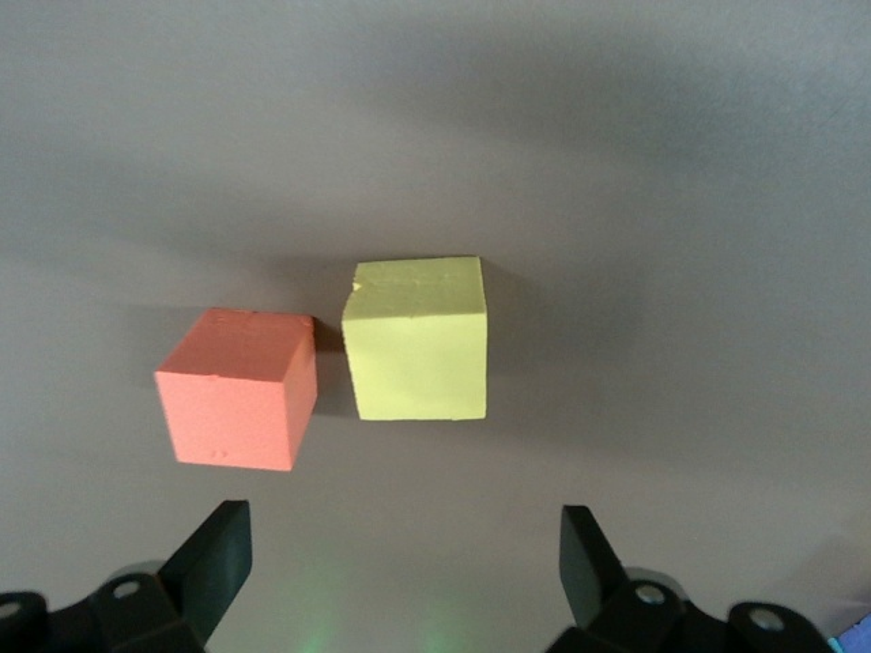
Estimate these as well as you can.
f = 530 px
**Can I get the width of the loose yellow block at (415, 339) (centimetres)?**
Approximately 6.2 centimetres.

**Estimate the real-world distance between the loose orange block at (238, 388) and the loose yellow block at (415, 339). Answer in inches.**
Approximately 3.4 inches.

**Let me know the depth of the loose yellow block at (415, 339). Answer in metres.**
Approximately 0.231 metres.

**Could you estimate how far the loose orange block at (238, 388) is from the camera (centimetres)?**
Approximately 24.6 centimetres.

